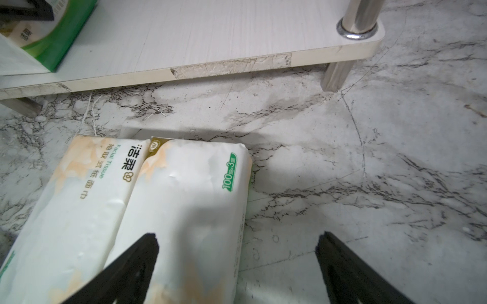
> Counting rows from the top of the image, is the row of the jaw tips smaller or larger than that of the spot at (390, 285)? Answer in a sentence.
The row number is smaller for the jaw tips.
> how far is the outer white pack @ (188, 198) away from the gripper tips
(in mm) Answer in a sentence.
The outer white pack @ (188, 198) sits 47 mm from the gripper's fingertips.
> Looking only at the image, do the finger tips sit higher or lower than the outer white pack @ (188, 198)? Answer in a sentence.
In the image, the finger tips appear lower than the outer white pack @ (188, 198).
